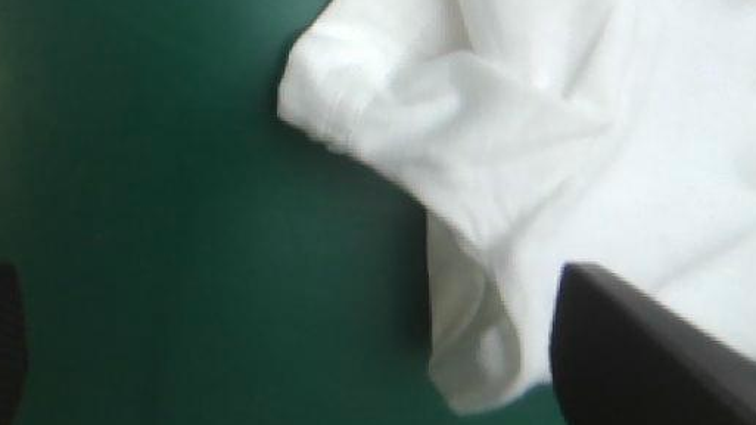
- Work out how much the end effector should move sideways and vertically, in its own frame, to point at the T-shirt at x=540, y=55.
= right 0.057 m / up 0.027 m
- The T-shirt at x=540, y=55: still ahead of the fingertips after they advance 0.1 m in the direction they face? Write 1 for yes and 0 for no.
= 0
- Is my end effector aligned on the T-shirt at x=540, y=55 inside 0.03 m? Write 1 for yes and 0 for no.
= 0
